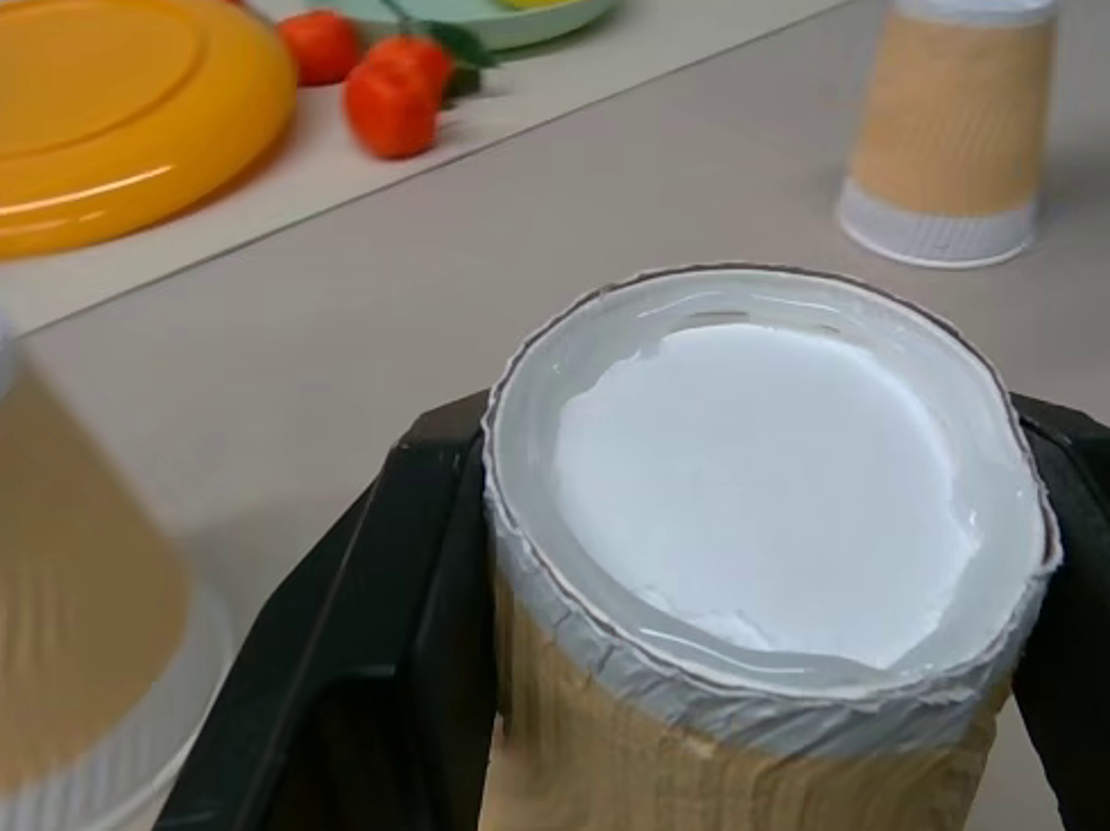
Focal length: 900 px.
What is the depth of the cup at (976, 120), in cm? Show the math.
Real size ~ 5.8 cm
Edge pixels: (866, 107), (1045, 129)
Size in the image = sqrt((1045 - 866)**2 + (129 - 107)**2) = 180 px
Distance = focal length * real size / size in the image = 900 * 5.8 / 180 = 29.0 cm
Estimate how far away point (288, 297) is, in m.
0.302
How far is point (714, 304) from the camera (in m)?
0.090
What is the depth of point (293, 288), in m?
0.307
